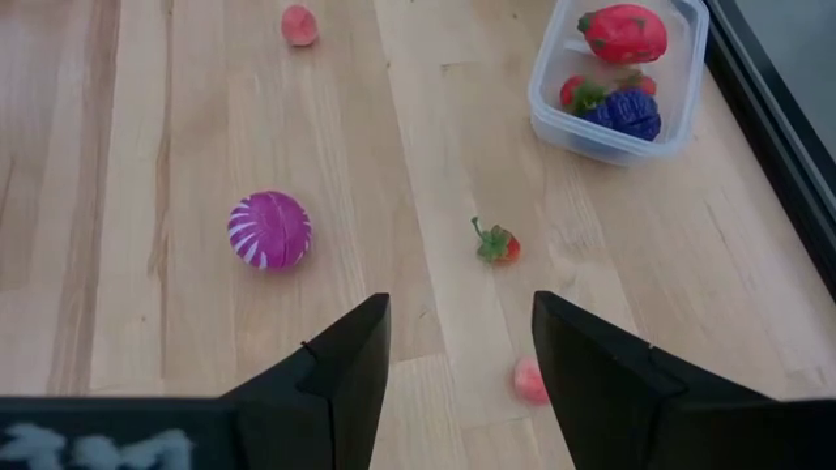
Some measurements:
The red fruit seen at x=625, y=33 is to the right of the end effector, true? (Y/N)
Y
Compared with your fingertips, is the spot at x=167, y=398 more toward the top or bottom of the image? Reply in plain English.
The spot at x=167, y=398 is nearer the bottom of the image than the fingertips.
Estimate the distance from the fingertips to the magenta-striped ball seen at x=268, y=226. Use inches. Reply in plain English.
The magenta-striped ball seen at x=268, y=226 is located 7.9 in from the end effector's fingertips.
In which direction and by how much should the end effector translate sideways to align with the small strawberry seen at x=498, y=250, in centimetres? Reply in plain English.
The side offset from the fingertips to the small strawberry seen at x=498, y=250 works out to 4.5 cm to the right.
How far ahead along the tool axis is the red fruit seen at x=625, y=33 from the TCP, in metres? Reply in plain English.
Along the tool axis, the red fruit seen at x=625, y=33 sits beyond the tool tip by 0.294 m.
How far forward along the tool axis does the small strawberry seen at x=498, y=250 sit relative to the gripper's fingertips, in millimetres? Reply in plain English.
Looking down the gripper's axis, the fingertips are behind the small strawberry seen at x=498, y=250 by 188 mm.
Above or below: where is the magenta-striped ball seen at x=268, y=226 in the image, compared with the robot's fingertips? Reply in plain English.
In the image, the magenta-striped ball seen at x=268, y=226 is above the robot's fingertips.
